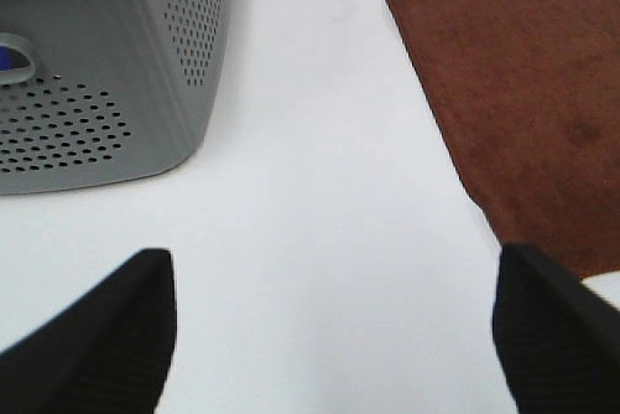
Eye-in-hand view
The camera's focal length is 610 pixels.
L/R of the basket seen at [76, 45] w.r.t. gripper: Left
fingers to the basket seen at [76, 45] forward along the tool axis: 248 mm
